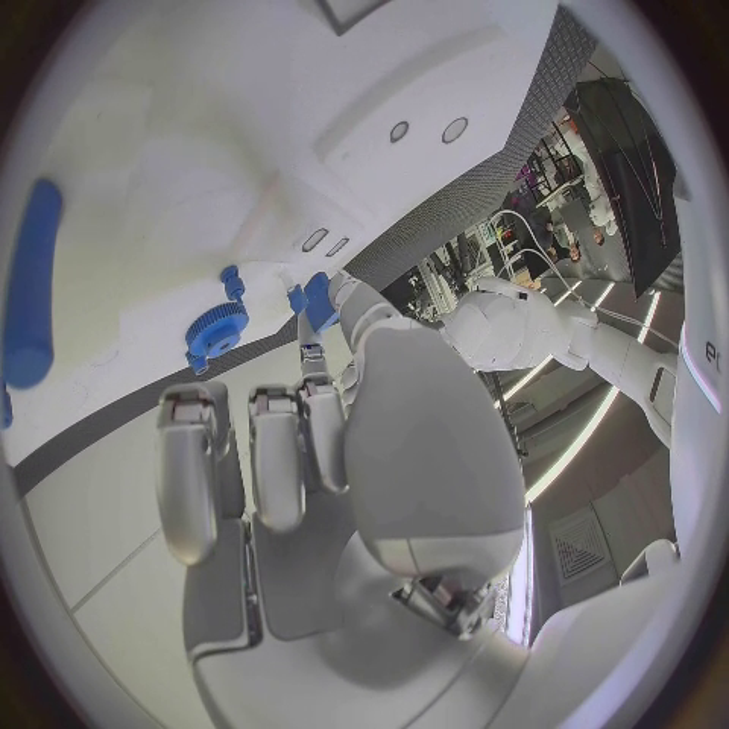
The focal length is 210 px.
How far is the surface at 272,183 from me, looking through this camera (inches)? 3.3
Compute the norm of the vector from the surface at 263,302 to the surface at 313,140. (Unit: inches) 6.4
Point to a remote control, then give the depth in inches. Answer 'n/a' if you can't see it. n/a
How far back from the lens is the blue gear (inches)? Answer 'n/a' if you can't see it. 6.2
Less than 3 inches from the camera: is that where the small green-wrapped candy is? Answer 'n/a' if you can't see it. n/a
